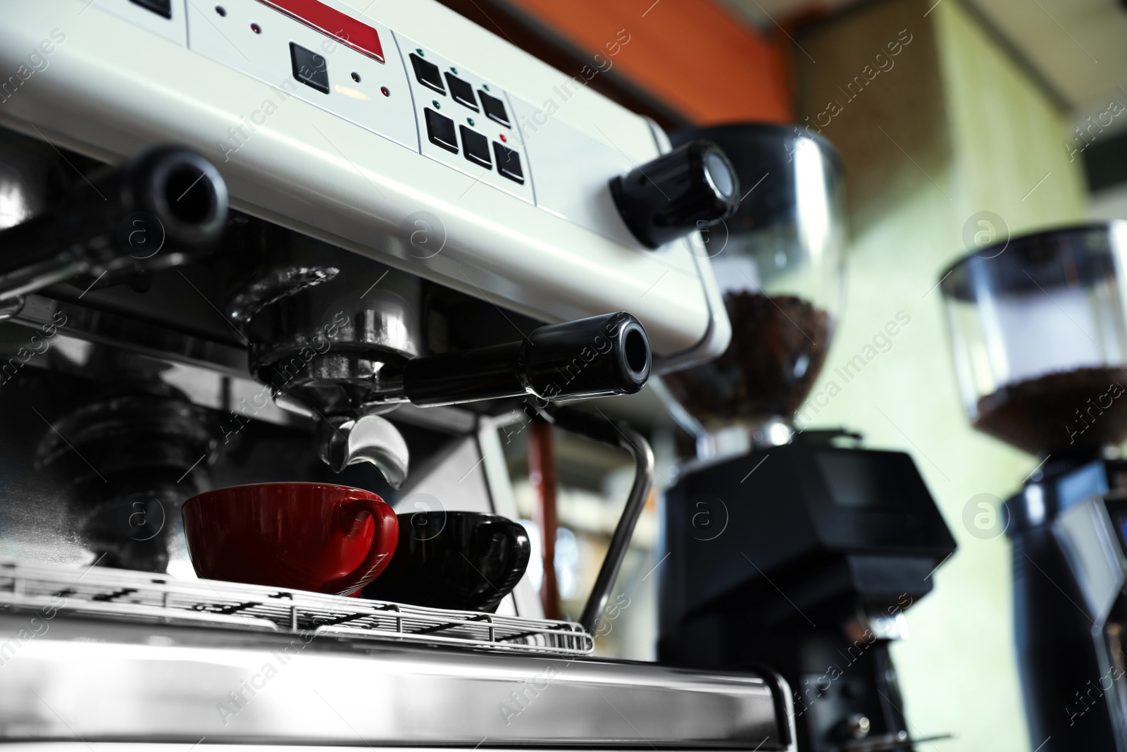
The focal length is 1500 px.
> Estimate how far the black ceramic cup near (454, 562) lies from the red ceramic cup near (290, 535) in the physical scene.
~10.9 cm
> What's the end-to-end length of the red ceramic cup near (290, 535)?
~10.4 cm
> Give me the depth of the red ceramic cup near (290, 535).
~73.0 cm
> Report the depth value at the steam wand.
~91.3 cm
